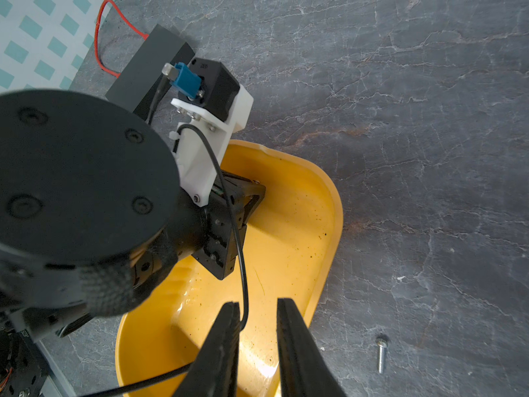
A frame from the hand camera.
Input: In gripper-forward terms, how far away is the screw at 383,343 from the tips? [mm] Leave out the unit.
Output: 54
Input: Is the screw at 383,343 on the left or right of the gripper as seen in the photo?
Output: right
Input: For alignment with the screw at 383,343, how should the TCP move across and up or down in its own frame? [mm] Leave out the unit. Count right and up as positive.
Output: [106, -106]
